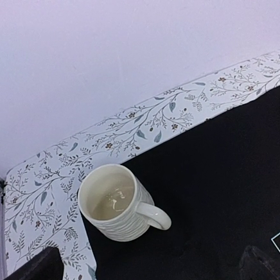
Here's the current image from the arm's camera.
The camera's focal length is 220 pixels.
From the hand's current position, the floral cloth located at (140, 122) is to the left.
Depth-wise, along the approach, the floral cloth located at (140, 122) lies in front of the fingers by fifteen inches.
